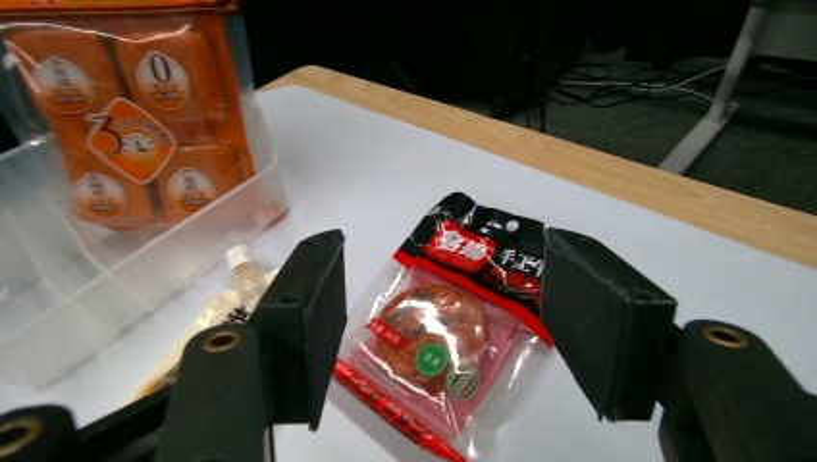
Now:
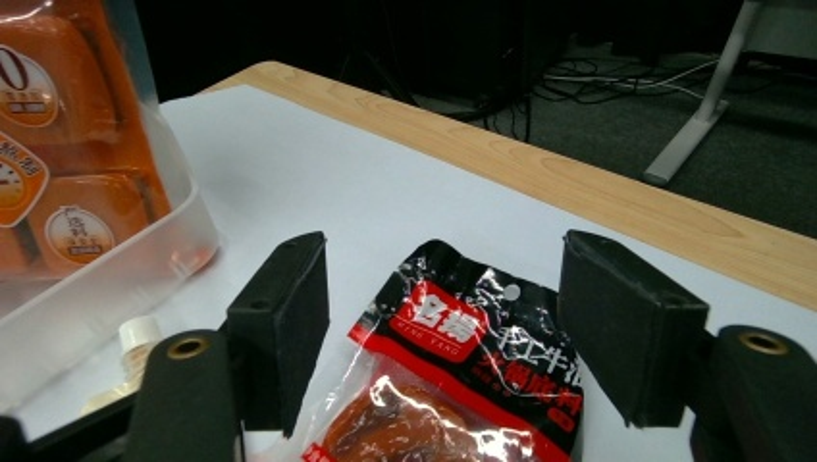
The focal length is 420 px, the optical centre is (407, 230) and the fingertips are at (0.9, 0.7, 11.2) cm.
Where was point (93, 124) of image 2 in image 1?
[210, 107]
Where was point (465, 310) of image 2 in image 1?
[478, 240]
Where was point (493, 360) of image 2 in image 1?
[499, 269]
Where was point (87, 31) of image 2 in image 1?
[211, 41]
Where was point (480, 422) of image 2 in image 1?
[489, 306]
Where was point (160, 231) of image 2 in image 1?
[248, 189]
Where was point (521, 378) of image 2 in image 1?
[517, 280]
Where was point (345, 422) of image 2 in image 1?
[395, 305]
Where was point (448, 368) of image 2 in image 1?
[465, 274]
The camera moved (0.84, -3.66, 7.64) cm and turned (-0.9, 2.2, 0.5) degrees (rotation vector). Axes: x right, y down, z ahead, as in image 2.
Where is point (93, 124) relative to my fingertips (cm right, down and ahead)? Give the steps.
In image 1: (210, 107)
Lens distortion: small
Corrected for the turn = (210, 107) rotated by (0.9, -2.2, -0.5) degrees = (188, 99)
Shift in x = 188 − 93 = 95 px
Pixels from centre = 188 − 407 = -219 px
Depth = (focal length × move right − pixels from centre × move ahead) ÷ shift = (420 × 0.84 − (-219) × 7.64) ÷ 95 = (352.8 − (-1673.16)) ÷ 95 = 2025.96 ÷ 95 = 21.3 cm
Right of the camera ≈ -16.1 cm
Down from the camera ≈ -5.5 cm
Offset = (right, down, depth) − fingertips = (-16.1, -5.5, 21.3) − (0.9, 0.7, 11.2) = (-17.0, -6.2, 10.1) cm
Is that point where the fingertips would close? no
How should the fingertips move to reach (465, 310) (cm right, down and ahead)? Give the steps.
In image 1: (478, 240)
Lens distortion: small
Corrected for the turn = (478, 240) rotated by (0.9, -2.2, -0.5) degrees = (462, 233)
Shift in y = 233 − 310 = -77 px
Pixels from centre = 233 − 230 = 3 px
Depth = (focal length × move down − pixels from centre × move ahead) ÷ shift = (420 × (-3.66) − 3 × 7.64) ÷ (-77) = (-1537.2 − 22.92) ÷ (-77) = -1560.12 ÷ (-77) = 20.3 cm
Right of the camera = (x − centre x) × depth ÷ focal length = (465 − 407) × 20.3 ÷ 420 = 2.8 cm
Down from the camera = (y − centre y) × depth ÷ focal length = (310 − 230) × 20.3 ÷ 420 = 3.9 cm
Offset = (right, down, depth) − fingertips = (2.8, 3.9, 20.3) − (0.9, 0.7, 11.2) = (1.9, 3.2, 9.1) cm
Is that point where the fingertips would close? no
